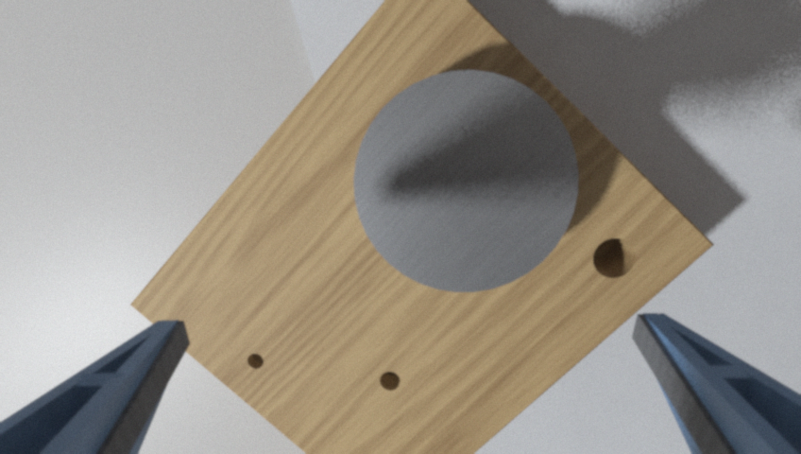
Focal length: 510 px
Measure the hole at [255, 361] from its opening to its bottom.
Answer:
0.3cm
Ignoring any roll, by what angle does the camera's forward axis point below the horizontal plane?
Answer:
77°
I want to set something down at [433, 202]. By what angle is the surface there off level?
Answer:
0°
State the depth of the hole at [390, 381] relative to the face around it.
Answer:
0.8cm
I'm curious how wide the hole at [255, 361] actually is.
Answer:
0.4cm
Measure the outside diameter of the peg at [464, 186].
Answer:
4.6cm
